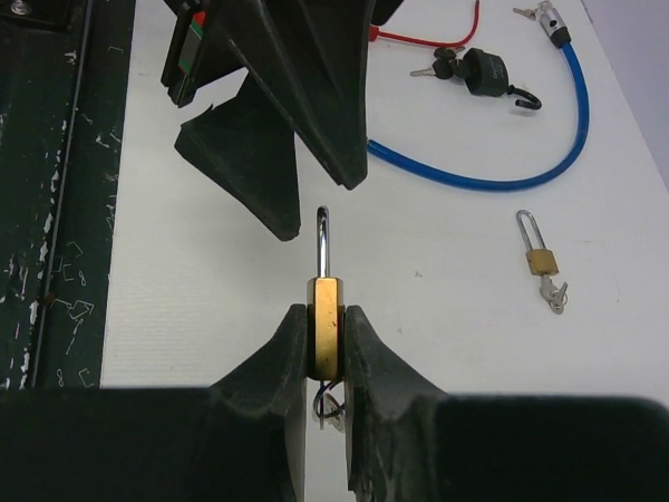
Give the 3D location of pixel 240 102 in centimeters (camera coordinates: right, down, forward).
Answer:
(-5.0, -7.8, 23.1)

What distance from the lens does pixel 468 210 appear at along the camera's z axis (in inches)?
18.64

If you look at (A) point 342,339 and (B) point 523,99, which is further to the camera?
(B) point 523,99

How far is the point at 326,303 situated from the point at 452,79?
1.667 feet

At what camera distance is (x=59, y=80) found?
0.38 meters

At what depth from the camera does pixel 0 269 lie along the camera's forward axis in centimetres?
30.1

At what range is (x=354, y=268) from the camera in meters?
0.40

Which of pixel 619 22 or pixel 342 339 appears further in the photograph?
pixel 619 22

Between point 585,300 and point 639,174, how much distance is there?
10.12 inches

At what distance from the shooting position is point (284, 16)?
0.16 metres

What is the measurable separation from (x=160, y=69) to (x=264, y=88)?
1.042ft

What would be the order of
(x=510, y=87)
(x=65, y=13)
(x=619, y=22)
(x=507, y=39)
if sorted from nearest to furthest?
(x=65, y=13), (x=510, y=87), (x=507, y=39), (x=619, y=22)

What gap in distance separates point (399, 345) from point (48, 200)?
0.31 meters

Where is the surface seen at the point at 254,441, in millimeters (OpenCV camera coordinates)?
(-9, 21, 48)

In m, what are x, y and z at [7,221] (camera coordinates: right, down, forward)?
(-0.241, -0.022, 0.316)

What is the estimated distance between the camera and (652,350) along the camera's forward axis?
0.48 metres

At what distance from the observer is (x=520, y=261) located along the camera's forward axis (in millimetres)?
467

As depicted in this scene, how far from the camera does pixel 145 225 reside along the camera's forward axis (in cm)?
35.0

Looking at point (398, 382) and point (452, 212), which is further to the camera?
point (452, 212)

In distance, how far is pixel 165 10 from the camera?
45.3 cm

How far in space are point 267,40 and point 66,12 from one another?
369mm

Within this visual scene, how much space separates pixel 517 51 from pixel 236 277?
540 millimetres

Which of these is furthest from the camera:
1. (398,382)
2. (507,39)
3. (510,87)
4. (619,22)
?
(619,22)
